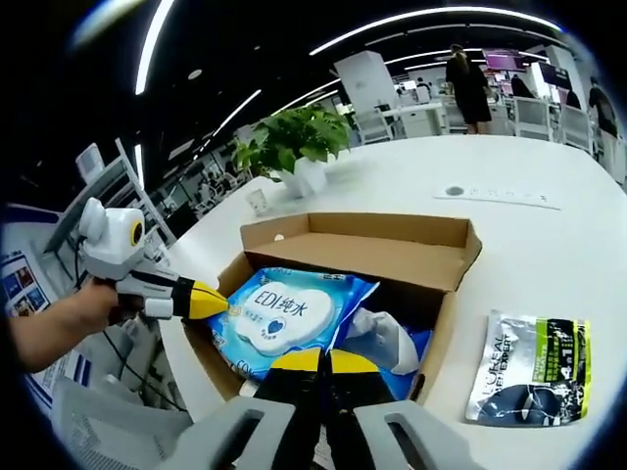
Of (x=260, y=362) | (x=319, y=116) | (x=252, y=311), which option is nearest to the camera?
(x=260, y=362)

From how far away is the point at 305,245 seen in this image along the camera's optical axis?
303mm

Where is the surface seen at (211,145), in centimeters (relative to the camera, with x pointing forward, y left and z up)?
(494.4, 332.8, 316.3)

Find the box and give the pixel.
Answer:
(431,332)

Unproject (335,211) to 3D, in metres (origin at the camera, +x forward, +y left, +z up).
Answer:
(0.499, -0.031, 0.098)

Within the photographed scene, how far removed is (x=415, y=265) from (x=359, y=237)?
0.16 metres

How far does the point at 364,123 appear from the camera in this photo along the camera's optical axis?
8.824ft

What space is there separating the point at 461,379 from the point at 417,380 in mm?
96

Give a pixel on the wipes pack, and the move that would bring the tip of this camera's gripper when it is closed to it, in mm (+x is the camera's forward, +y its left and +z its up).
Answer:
(289, 313), offset (36, 39, 4)

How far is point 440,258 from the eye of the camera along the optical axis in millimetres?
196

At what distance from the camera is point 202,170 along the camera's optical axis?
16.476 ft

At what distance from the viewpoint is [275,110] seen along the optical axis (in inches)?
197.38

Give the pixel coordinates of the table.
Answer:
(509,255)

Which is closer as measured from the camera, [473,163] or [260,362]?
[260,362]

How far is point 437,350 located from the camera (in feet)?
0.32

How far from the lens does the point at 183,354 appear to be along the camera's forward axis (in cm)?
30.4

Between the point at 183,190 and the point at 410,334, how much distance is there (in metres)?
6.51

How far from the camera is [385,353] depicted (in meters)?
0.12

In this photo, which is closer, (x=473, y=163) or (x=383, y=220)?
(x=383, y=220)

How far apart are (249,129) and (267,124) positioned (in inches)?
246.48
